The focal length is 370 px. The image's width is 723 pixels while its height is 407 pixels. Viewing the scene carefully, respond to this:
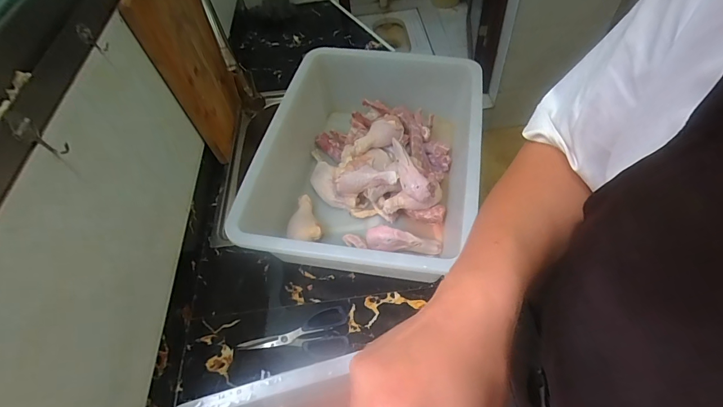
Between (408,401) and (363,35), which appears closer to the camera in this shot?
(408,401)

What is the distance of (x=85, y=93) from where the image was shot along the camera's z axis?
47.8cm

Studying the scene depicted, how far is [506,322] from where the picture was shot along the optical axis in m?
0.21

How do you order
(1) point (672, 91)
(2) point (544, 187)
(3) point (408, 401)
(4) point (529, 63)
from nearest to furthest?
(3) point (408, 401)
(1) point (672, 91)
(2) point (544, 187)
(4) point (529, 63)

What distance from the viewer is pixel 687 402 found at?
0.19 metres

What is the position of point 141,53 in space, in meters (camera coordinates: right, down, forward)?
(-0.343, -0.236, 0.600)

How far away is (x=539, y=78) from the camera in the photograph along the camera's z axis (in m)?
1.37

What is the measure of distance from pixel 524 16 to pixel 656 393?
1202 millimetres

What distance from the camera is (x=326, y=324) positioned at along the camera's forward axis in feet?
2.07

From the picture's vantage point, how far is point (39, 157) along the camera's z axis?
1.327ft

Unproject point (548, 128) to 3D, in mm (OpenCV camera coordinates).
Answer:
(163, -65, 315)

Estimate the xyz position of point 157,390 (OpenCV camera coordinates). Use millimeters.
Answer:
(-303, 279, 577)

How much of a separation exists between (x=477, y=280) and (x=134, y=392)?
1.577 ft

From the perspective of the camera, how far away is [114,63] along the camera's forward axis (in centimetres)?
54.0

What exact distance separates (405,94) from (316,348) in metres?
0.58

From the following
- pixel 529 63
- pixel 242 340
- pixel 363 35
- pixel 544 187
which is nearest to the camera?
pixel 544 187

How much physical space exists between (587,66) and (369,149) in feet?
1.57

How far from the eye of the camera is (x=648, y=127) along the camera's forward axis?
0.706 feet

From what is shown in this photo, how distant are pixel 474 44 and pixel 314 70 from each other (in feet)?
3.04

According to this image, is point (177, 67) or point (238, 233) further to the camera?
point (177, 67)

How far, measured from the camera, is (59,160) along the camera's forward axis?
1.400 feet

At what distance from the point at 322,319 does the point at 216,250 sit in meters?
0.26

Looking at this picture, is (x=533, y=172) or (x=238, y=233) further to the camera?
(x=238, y=233)
